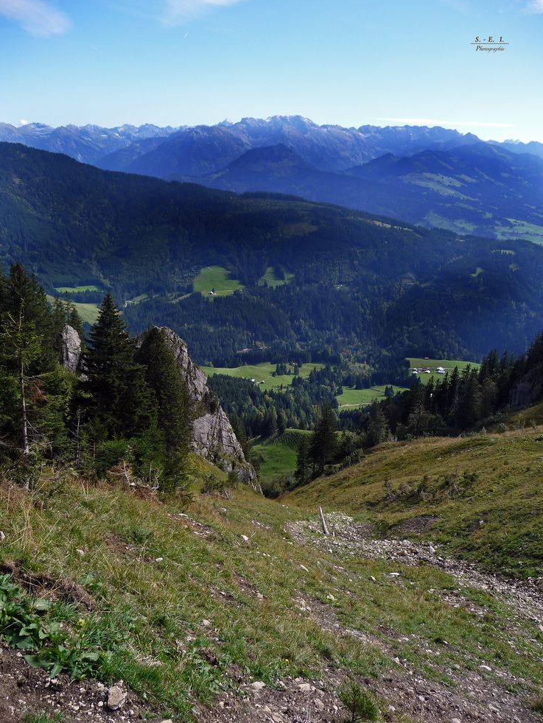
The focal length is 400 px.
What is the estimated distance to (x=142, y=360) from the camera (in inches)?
1754

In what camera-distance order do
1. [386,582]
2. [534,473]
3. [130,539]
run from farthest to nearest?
[534,473]
[386,582]
[130,539]

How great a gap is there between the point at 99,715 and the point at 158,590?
3304mm

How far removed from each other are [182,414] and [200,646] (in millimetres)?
36202

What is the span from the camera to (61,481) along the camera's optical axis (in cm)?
1170

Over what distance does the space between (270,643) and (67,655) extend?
4505 millimetres

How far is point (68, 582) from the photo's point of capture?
673cm

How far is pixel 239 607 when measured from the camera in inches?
376

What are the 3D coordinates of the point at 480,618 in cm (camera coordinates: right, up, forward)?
(811, -1002, 1543)

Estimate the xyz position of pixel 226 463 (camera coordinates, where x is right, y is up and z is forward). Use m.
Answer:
(-8.72, -19.89, 76.66)

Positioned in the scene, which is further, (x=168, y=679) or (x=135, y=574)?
(x=135, y=574)

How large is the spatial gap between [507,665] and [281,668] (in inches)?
356

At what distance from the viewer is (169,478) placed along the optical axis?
30.3 meters

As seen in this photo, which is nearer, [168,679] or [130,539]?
[168,679]

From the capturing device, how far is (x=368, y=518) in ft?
106

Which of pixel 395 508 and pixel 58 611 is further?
pixel 395 508

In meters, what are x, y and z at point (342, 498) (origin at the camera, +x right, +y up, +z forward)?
(7.83, -15.21, 43.85)

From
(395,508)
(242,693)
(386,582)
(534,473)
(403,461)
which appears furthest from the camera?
(403,461)

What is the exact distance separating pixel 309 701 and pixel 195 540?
6248 mm

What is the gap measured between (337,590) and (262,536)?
4.91 meters

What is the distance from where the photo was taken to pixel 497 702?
10.2m

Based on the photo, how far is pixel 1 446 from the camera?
744 inches

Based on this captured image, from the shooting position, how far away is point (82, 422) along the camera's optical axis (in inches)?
1132
